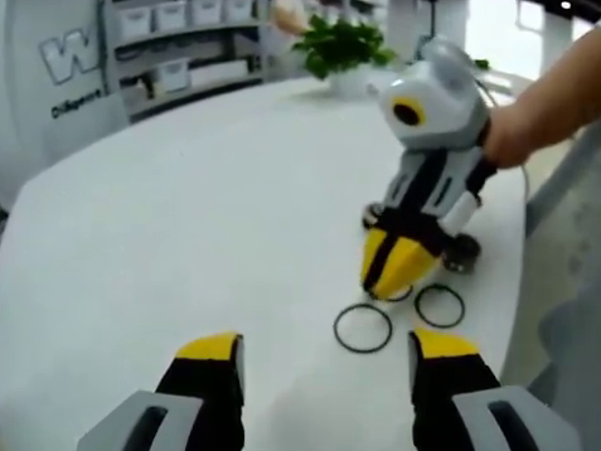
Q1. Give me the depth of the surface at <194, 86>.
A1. ~210.1 cm

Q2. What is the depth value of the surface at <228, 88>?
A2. ~255.2 cm

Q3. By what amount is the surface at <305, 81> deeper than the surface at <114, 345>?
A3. ~109.3 cm

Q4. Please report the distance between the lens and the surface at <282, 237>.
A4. ~28.0 cm

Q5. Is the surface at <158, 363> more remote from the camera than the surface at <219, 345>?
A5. Yes

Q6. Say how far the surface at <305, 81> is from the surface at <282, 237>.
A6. ~125.4 cm

